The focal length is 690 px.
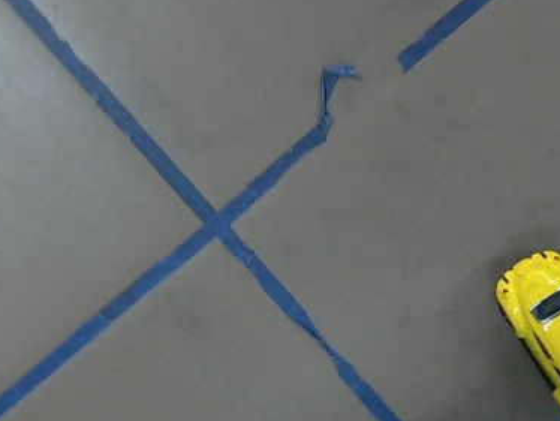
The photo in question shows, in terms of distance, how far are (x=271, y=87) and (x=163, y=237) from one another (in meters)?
0.104

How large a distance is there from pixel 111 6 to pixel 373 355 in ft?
0.801

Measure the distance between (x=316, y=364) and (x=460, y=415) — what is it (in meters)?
0.089

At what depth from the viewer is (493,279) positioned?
391 mm

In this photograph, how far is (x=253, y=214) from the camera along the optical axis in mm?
390

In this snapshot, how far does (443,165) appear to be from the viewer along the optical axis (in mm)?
383

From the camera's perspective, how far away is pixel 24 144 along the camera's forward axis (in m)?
0.390

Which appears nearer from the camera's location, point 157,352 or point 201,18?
point 201,18

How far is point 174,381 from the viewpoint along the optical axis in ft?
1.325

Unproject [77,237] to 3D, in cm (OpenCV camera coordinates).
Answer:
(-11.5, 1.5, 39.5)

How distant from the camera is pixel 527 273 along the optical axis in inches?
14.66

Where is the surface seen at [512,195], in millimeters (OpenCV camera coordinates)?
(131, -8, 385)

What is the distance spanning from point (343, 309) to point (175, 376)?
0.344 ft

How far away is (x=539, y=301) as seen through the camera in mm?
362

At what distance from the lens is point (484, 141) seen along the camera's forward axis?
0.381 metres

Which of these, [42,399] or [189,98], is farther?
[42,399]

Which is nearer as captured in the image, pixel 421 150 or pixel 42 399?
pixel 421 150

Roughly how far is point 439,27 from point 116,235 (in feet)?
0.701

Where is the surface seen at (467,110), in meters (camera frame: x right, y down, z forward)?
(0.104, -0.055, 0.379)

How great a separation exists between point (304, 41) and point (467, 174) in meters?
0.117

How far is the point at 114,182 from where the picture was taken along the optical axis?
0.391 m
